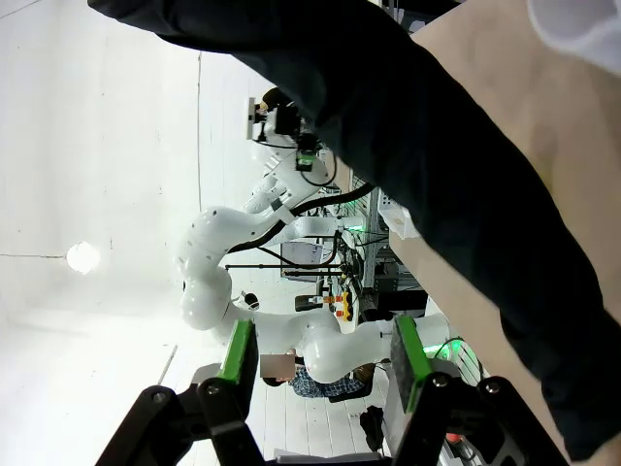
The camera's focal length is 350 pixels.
which of the point at (321, 435) and the point at (379, 268) does the camera see from farther away
point at (321, 435)
Please compute the straight-line distance between the point at (379, 268) and the point at (106, 296). [metres] Just the number.
4.10
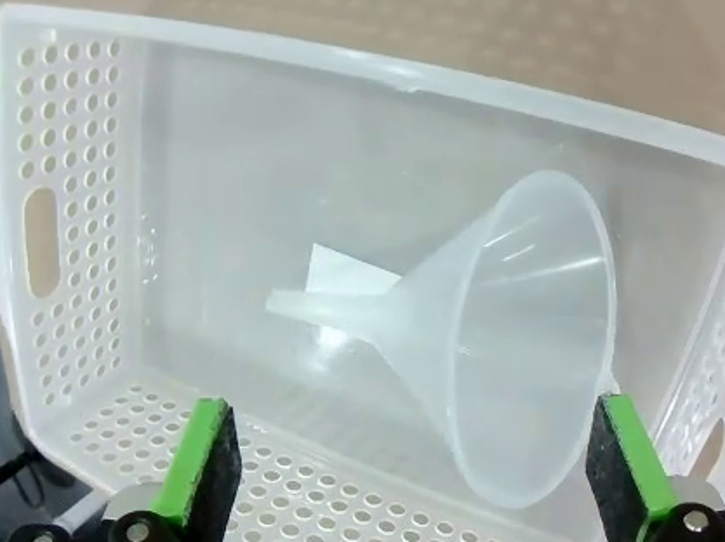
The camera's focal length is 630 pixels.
which of the point at (221, 162) and the point at (591, 355) does the camera see from farther away
point at (221, 162)
Please compute the straight-line distance between the point at (718, 268) and the point at (694, 400). [metres] Just the number.
0.05
